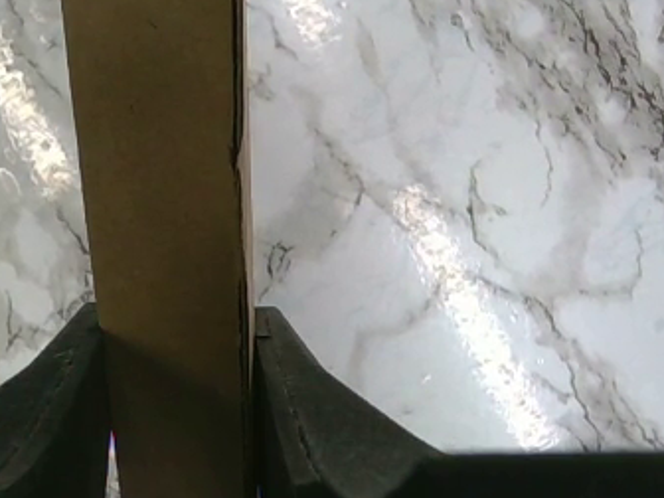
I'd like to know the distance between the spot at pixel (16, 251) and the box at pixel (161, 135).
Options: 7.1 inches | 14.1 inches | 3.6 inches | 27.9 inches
7.1 inches
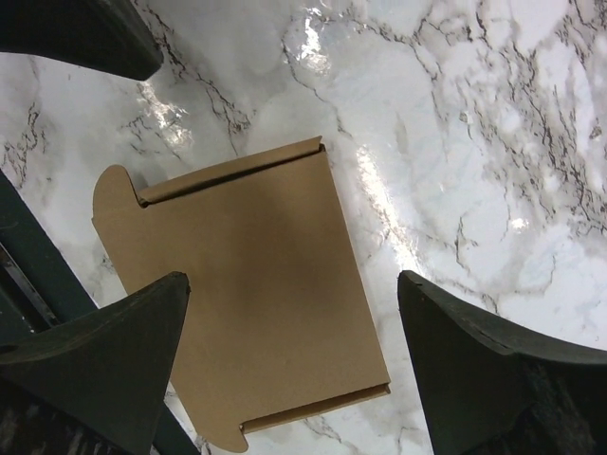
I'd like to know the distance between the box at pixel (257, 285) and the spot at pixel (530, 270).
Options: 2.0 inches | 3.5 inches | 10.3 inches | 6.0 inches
6.0 inches
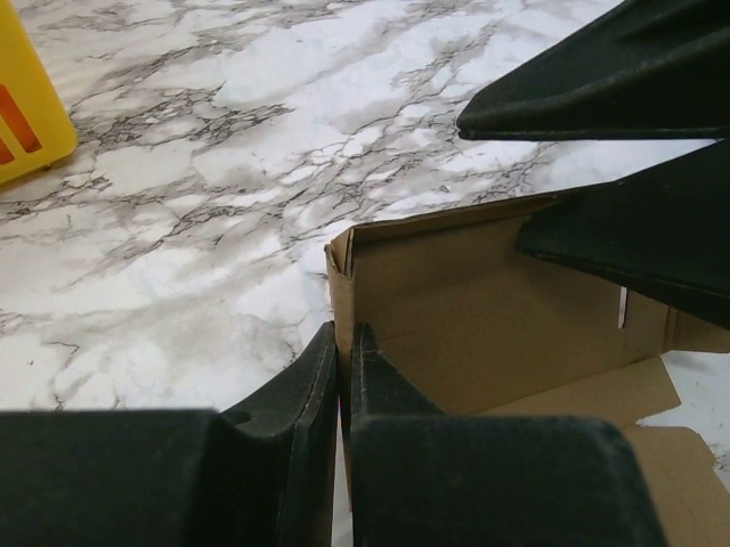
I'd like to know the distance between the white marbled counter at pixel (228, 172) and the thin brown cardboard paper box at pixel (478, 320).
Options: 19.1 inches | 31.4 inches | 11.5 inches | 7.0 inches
7.0 inches
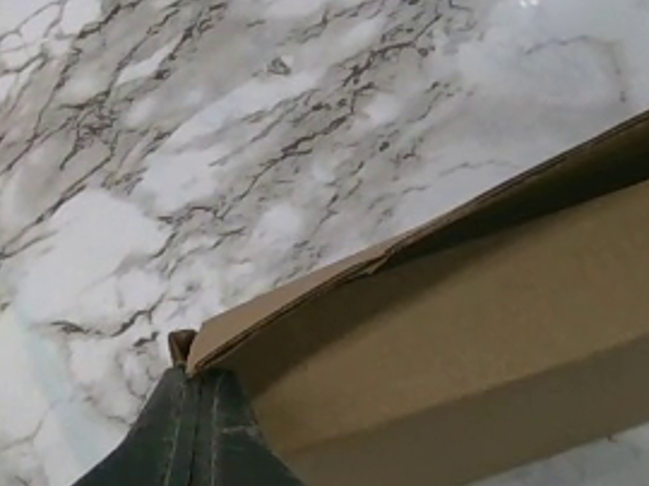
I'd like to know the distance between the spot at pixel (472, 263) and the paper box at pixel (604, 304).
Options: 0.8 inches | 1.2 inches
0.8 inches
